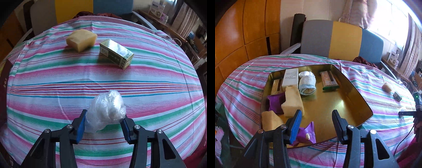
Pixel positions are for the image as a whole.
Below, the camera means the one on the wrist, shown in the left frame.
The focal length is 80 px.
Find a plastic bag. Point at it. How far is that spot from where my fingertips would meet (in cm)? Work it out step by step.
Where the fingertips would meet: pixel (103, 112), depth ≈ 12.9 cm
Plastic bag: pixel (106, 112), depth ≈ 8.9 cm
Ahead = object depth - fingertip depth = 8.9 - 12.9 = -4.0 cm
Right of the fingertips ≈ 0.3 cm
Down from the fingertips ≈ -1.1 cm
Distance = sqrt(ahead^2 + right^2 + down^2) = sqrt((-4.0)^2 + 0.3^2 + (-1.1)^2) = 4.2 cm
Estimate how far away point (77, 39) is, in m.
0.146
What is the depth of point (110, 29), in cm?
21.9
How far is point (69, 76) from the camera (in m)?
0.148
